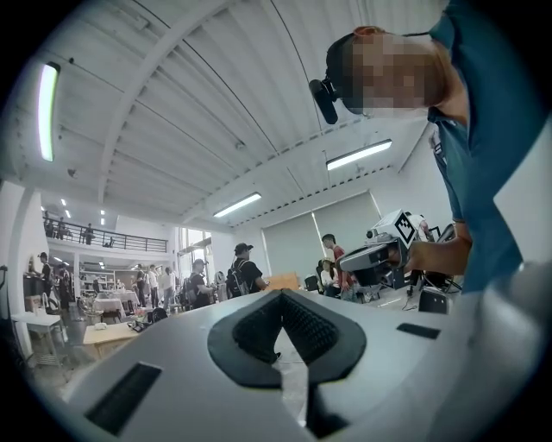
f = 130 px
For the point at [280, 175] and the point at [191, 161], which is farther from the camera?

The point at [280, 175].

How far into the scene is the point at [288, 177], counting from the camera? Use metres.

Approx. 2.56 m.

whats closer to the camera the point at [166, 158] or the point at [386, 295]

The point at [166, 158].

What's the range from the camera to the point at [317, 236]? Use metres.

Approx. 3.54 m.

